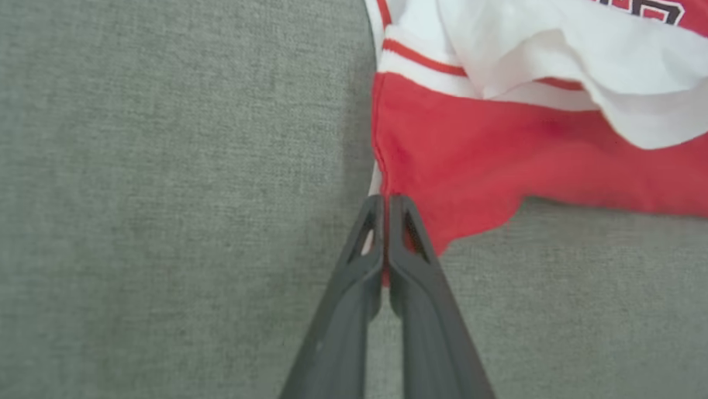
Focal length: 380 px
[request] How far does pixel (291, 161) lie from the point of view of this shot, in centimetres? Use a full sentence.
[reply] Along the camera's viewing axis, pixel (291, 161) is 11.8 cm out.
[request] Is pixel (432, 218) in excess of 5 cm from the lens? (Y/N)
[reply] Y
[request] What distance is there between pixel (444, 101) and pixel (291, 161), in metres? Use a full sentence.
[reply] A string stretched from pixel (444, 101) to pixel (291, 161) would measure 0.056 m.
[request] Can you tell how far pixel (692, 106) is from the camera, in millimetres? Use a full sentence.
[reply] In camera coordinates, pixel (692, 106) has a depth of 114 mm.
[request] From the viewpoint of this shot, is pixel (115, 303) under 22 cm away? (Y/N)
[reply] Y
